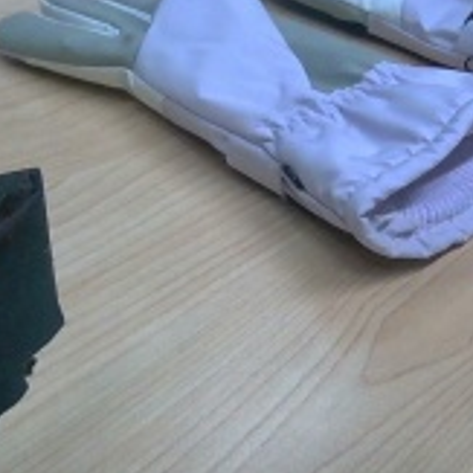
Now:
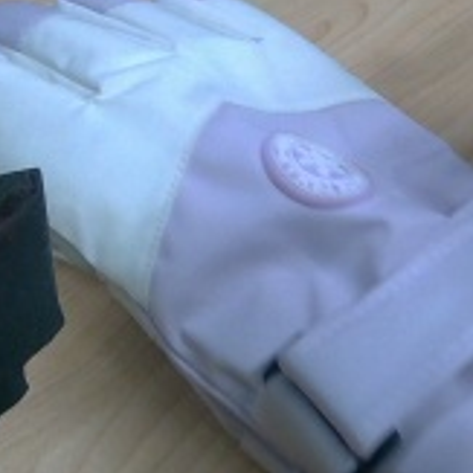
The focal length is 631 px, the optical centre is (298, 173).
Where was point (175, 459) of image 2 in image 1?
[176, 182]
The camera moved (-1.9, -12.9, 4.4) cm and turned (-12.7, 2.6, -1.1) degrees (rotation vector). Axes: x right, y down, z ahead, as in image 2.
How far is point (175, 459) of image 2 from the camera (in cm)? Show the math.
Match in image 1: (176, 182)
Lens distortion: small
Corrected for the turn = (176, 182) rotated by (12.7, -2.6, 1.1) degrees = (144, 37)
Shift in y = 37 - 459 = -422 px
Pixels from centre = 37 - 173 = -136 px
Depth = (focal length * move down - pixels from centre * move ahead) / shift = (631 * (-12.9) - (-136) * 4.4) / (-422) = (-8139.9 - (-598.4)) / (-422) = -7541.5 / (-422) = 17.9 cm
